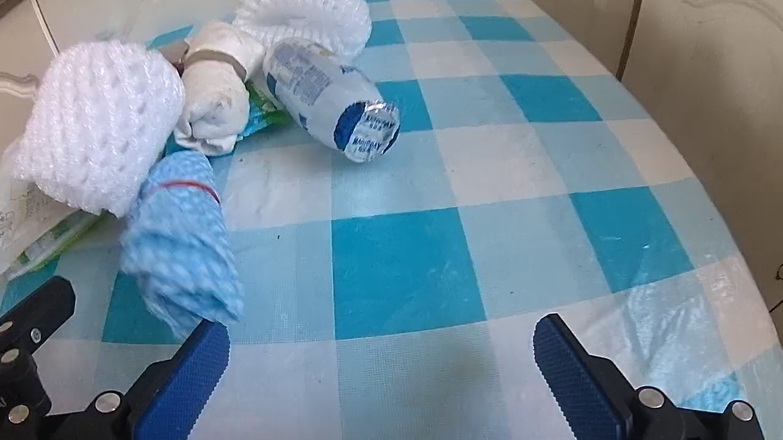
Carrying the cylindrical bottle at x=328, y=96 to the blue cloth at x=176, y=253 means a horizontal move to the left in the frame.
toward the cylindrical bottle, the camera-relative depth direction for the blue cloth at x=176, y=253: farther
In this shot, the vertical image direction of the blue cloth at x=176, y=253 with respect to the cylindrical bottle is down.
